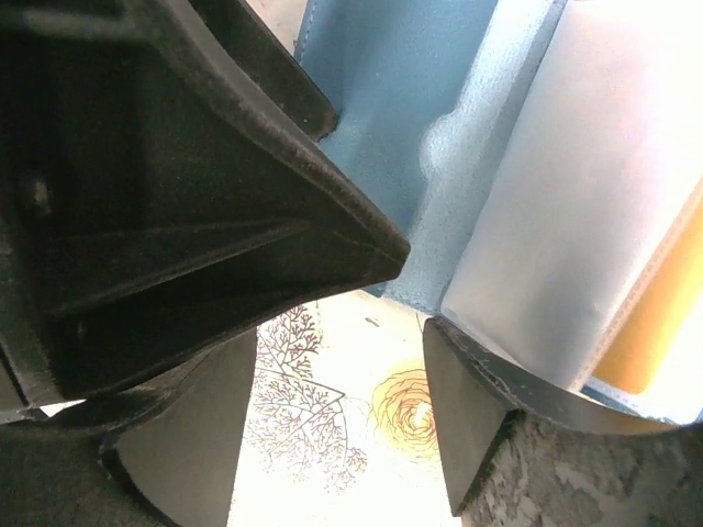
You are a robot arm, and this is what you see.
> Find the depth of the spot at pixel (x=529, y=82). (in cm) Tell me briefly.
The depth of the spot at pixel (x=529, y=82) is 14.4 cm.
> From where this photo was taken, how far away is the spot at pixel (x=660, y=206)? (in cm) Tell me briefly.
The spot at pixel (x=660, y=206) has a depth from the camera of 10.2 cm.
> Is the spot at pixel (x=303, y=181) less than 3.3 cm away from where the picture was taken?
Nope.
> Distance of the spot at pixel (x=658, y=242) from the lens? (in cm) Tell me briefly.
The distance from the camera to the spot at pixel (x=658, y=242) is 10.1 cm.
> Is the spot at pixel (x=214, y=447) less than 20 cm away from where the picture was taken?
Yep.
